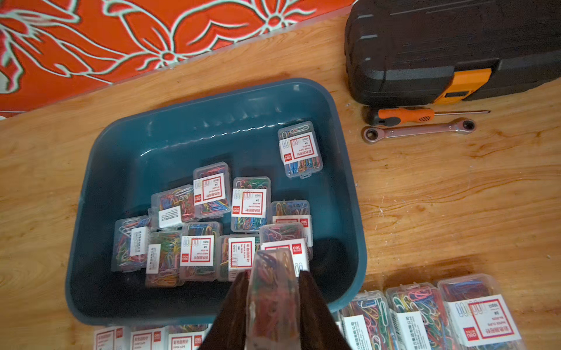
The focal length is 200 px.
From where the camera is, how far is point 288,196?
11.10 inches

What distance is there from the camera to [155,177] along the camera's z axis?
1.106 ft

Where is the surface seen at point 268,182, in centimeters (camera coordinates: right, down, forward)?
(-0.8, 1.5, 27.2)

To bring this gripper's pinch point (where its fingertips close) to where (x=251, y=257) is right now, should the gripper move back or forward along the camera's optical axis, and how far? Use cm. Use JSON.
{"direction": "forward", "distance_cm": 15.0}

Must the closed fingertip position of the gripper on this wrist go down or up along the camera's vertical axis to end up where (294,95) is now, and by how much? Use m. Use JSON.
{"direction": "up", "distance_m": 0.147}

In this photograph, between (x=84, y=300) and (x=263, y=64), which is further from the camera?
(x=263, y=64)

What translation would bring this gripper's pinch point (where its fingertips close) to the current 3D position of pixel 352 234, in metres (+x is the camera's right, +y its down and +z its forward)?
(0.081, 0.012, 0.110)

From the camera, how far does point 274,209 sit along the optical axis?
0.260m

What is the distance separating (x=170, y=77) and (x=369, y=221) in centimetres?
44.2

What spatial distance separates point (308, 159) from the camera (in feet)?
0.875

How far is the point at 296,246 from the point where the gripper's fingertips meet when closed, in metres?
0.127

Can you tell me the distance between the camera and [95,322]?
0.220 meters

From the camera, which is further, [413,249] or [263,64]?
[263,64]

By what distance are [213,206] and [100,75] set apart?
0.419 meters

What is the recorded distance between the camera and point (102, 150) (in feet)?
0.972

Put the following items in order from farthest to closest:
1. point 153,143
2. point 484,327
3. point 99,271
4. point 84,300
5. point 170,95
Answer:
point 170,95, point 153,143, point 99,271, point 84,300, point 484,327

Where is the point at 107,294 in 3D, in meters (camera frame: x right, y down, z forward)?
(-0.230, 0.158, 0.270)

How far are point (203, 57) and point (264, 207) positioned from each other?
13.23 inches

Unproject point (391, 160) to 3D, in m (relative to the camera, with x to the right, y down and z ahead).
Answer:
(0.163, -0.014, 0.275)

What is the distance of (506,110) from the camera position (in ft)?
0.862

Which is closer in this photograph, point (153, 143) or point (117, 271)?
point (117, 271)

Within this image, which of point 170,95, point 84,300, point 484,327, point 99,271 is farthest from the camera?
point 170,95

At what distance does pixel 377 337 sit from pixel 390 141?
8.89 inches

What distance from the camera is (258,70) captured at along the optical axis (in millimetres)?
364

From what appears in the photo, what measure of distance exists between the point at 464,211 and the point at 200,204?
13.44 inches

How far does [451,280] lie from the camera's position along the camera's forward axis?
8.45 inches

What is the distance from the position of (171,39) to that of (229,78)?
14.6 cm
